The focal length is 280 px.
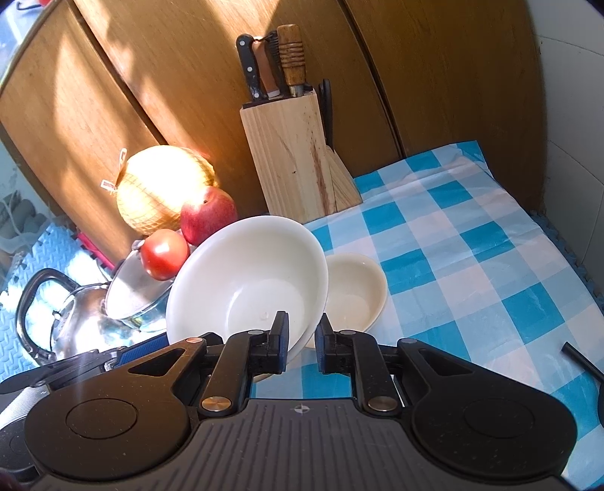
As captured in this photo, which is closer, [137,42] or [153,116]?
[137,42]

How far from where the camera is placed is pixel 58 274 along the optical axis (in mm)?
430

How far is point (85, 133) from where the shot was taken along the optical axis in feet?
1.358

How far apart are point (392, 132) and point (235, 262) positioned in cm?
40.4

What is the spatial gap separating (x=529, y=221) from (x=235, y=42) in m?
0.465

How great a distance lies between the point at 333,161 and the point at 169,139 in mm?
295

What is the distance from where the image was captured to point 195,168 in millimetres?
401

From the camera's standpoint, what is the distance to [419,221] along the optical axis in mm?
367

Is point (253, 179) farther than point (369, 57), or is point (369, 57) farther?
point (253, 179)

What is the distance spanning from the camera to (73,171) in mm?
468

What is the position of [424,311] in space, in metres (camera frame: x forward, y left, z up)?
(0.272, -0.130, -0.059)

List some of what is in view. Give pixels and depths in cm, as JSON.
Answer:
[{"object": "kettle", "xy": [64, 314], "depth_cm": 40.2}, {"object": "blue-and-white checked cloth", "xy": [472, 257], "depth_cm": 28.7}]

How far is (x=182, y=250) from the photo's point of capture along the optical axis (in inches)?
13.91

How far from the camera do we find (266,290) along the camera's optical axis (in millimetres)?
180

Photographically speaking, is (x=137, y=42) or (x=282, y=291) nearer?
(x=282, y=291)

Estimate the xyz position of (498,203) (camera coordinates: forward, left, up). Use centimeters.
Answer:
(31.9, -27.6, 7.2)

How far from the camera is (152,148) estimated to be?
37.9 centimetres

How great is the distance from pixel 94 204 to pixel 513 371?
0.797 m
